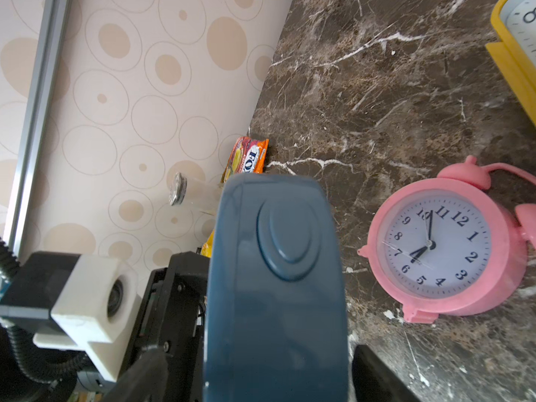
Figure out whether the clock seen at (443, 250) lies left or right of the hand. Right.
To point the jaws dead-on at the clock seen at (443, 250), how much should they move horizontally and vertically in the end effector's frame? Right: 6.0 in, down: 1.1 in.
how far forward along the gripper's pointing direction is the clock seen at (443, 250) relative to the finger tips 4.4 in.
